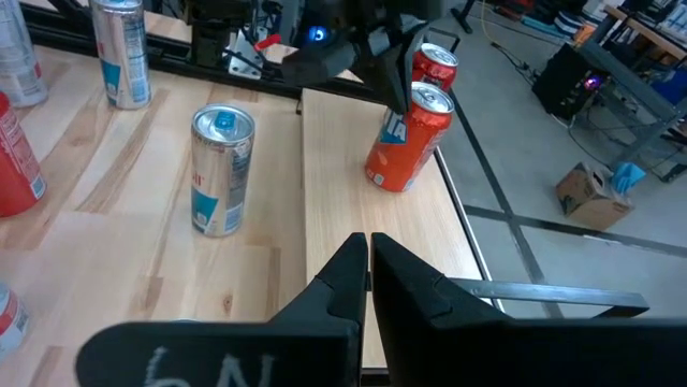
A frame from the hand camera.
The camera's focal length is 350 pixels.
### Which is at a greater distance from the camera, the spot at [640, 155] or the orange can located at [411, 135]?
the spot at [640, 155]

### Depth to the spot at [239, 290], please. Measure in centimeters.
33.9 centimeters

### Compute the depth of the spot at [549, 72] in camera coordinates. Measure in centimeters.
315.7 centimeters

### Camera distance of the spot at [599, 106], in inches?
127.7 inches

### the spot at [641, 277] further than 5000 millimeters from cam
no

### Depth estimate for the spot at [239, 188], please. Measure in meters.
0.332 meters

